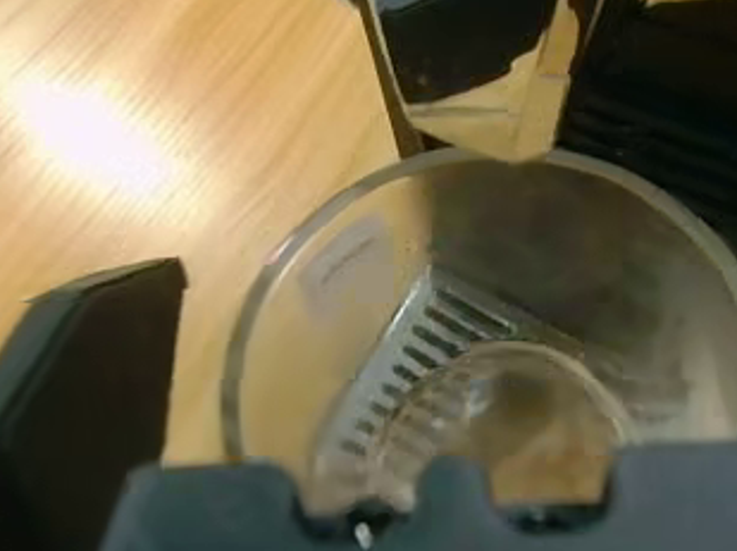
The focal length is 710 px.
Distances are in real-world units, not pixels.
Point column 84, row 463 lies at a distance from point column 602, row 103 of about 0.089 meters.
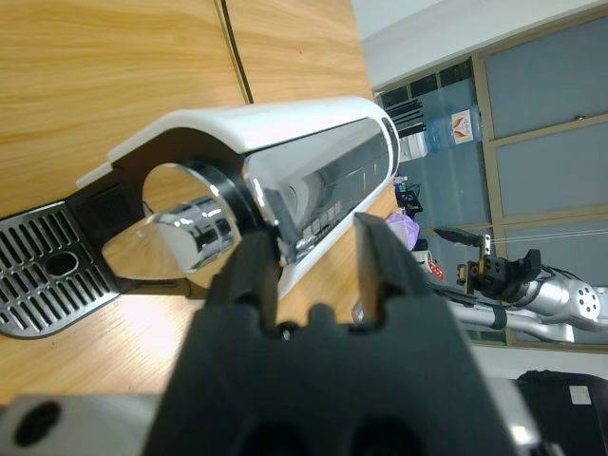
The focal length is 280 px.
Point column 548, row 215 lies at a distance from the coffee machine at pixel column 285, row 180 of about 2.747 meters.
